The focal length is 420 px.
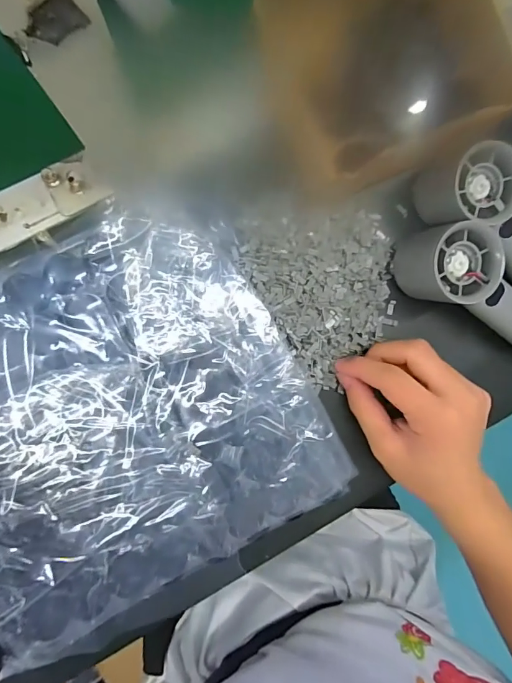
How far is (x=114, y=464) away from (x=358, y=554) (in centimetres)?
28.1

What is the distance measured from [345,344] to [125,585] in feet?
0.796

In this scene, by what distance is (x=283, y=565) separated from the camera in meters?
0.434

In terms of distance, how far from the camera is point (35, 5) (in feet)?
0.480

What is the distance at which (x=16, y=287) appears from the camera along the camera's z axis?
0.988 ft

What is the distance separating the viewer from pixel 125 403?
312mm

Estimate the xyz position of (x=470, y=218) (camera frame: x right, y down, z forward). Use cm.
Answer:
(14.9, -8.5, 28.3)

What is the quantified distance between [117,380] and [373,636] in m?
0.271

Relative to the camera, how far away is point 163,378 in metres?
0.311

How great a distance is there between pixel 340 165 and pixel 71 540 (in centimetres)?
34.8

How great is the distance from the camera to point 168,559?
322mm

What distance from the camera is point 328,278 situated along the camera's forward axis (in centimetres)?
31.2

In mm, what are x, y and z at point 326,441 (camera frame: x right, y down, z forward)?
(55, 77, 328)

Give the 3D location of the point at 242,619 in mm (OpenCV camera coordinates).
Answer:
(-13, 262, 412)

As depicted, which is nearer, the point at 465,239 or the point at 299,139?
the point at 465,239

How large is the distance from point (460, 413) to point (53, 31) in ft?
0.966

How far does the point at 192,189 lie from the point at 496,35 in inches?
9.55

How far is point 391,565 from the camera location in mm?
434

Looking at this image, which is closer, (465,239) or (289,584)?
(465,239)

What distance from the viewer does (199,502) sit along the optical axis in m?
0.321

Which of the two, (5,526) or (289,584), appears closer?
(5,526)
